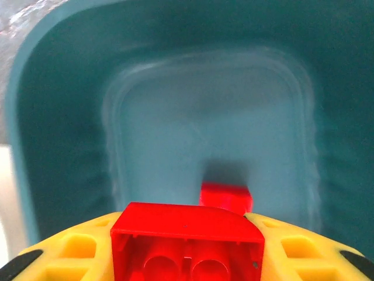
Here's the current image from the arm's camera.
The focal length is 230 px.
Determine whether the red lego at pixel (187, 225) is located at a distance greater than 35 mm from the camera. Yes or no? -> Yes.
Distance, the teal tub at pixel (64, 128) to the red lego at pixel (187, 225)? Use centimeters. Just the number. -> 8.5
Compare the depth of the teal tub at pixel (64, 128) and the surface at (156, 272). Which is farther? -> teal tub at pixel (64, 128)
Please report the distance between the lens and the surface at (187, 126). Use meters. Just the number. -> 0.151
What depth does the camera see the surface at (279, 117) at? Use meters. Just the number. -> 0.145
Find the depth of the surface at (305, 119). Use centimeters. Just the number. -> 14.2
